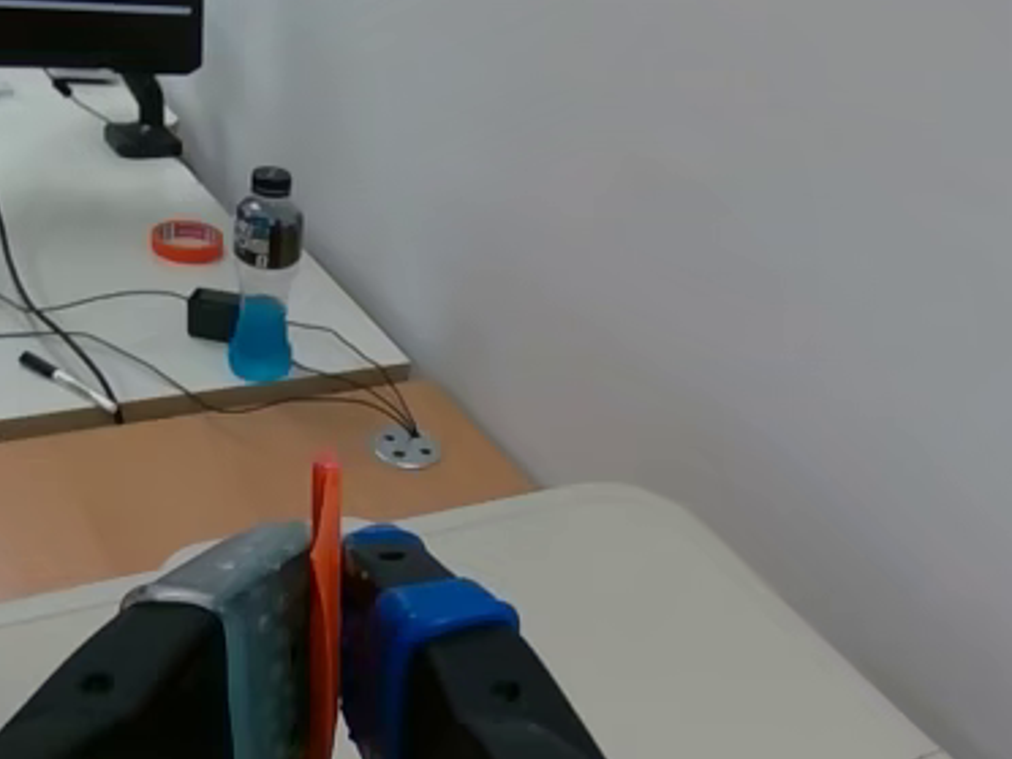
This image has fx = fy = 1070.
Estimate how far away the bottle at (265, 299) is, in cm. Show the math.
Physical size ~ 22.5 cm
Endpoints: (262, 379), (272, 167)
Apparent size = sqrt((272 - 262)**2 + (379 - 167)**2) = 212 px
Depth = focal length * physical size / apparent size = 1070 * 22.5 / 212 = 113.6 cm
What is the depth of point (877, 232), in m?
0.70
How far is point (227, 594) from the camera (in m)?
0.10
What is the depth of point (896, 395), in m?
0.71
